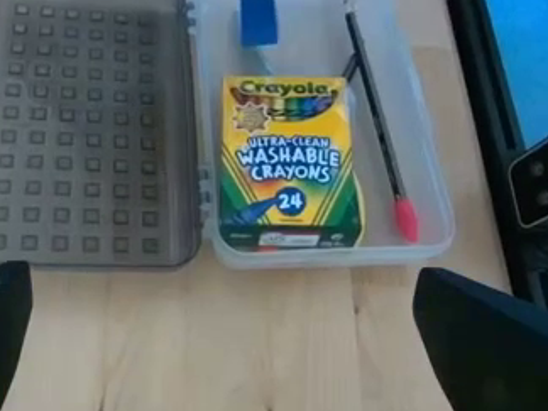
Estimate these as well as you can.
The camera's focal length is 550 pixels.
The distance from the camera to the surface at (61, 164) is 31.1 centimeters.
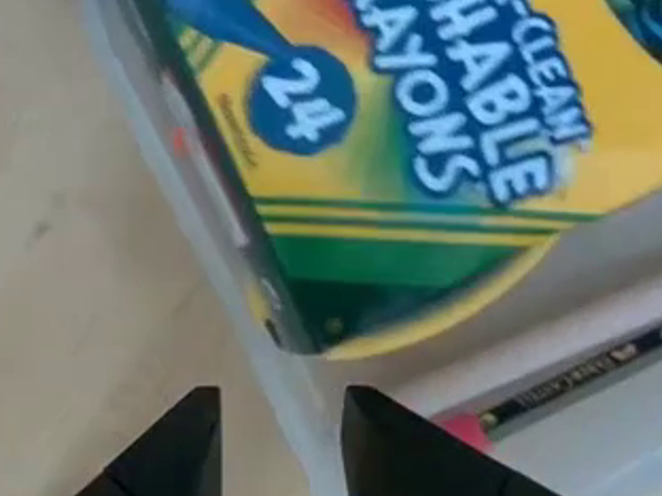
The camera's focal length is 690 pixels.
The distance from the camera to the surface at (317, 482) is 15.9 centimeters.
